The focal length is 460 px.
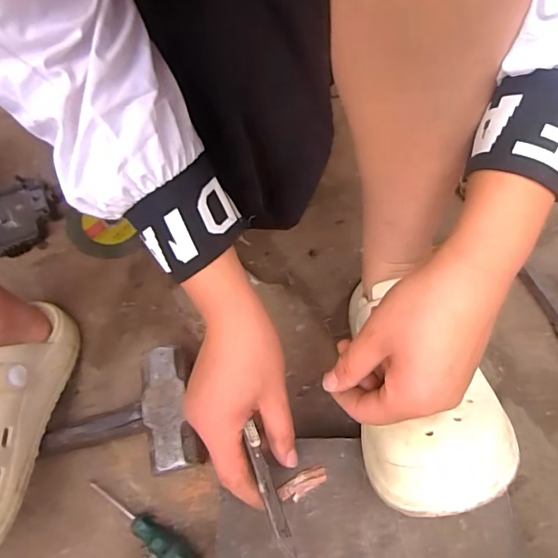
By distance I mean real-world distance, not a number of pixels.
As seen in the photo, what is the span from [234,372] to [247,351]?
1.7cm

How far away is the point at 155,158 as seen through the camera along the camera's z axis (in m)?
0.29

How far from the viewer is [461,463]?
0.28 meters

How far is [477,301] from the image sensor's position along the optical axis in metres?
0.24

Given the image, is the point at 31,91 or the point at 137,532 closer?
the point at 31,91

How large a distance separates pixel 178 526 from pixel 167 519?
0.037ft

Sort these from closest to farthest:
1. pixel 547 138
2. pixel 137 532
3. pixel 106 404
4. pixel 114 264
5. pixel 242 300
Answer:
1. pixel 547 138
2. pixel 242 300
3. pixel 137 532
4. pixel 106 404
5. pixel 114 264

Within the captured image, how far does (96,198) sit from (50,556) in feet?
1.00

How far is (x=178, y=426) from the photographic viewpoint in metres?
0.40

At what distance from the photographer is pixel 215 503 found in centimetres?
40.9

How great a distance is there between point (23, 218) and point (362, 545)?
0.49 m

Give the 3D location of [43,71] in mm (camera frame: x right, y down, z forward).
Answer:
(-131, -117, 265)

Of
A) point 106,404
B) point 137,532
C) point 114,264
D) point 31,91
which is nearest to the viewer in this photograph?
point 31,91

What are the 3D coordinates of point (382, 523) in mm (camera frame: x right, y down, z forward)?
(78, 182, 346)

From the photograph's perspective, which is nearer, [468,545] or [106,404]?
[468,545]

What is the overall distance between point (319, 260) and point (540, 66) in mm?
324

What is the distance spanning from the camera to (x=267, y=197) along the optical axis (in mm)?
384

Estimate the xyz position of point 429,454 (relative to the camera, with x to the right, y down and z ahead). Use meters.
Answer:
(0.092, 0.106, 0.278)

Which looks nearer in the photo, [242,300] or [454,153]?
[454,153]

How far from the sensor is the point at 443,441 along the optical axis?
11.08 inches

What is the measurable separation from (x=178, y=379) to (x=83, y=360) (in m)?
0.12

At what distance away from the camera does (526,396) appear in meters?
0.44

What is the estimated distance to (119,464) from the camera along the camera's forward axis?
430 mm
